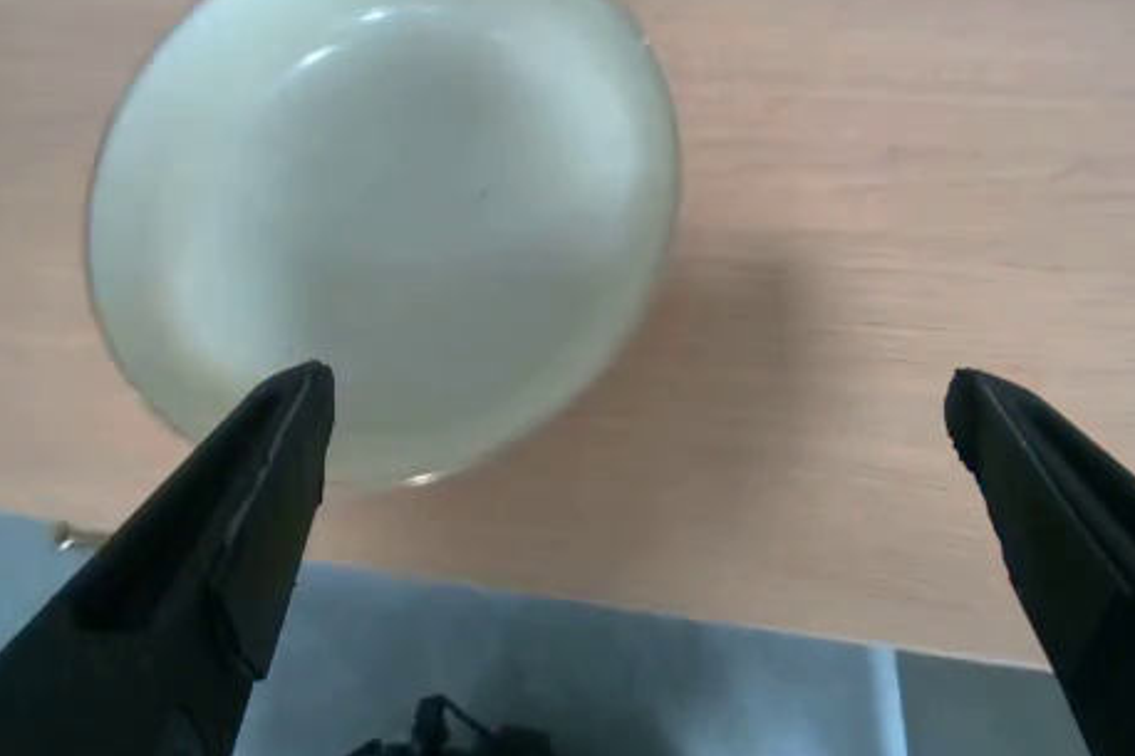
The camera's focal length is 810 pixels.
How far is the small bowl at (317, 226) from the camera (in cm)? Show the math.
True span ≈ 14.9 cm
Endpoints: (90, 226), (672, 226)
Apparent span = 672 - 90 = 582 px
Depth = focal length * true span / apparent span = 810 * 14.9 / 582 = 20.7 cm
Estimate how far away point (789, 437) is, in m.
0.197
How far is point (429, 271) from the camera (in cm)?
22.3
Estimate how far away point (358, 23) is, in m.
0.232
